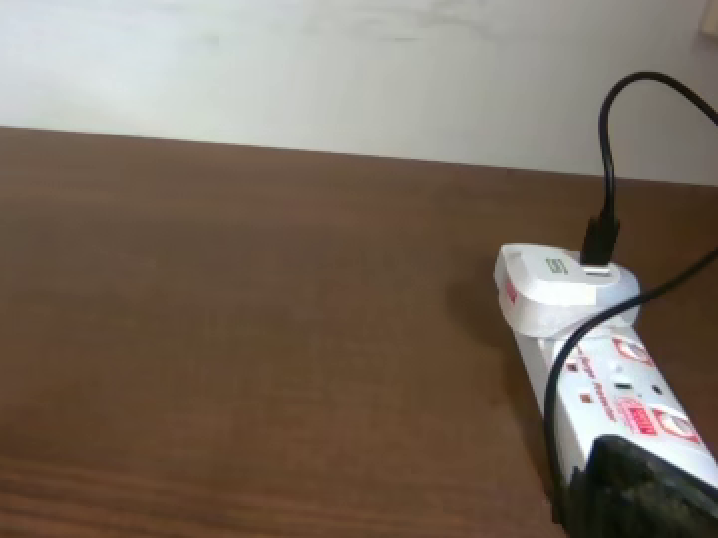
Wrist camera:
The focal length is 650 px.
(1) In the left-right direction, how far is the white adapter from the fingers?
Solution: About 16.5cm to the right, I think.
(2) how far is the white adapter in front of gripper along the direction its pointing
Solution: Still 18.0cm.
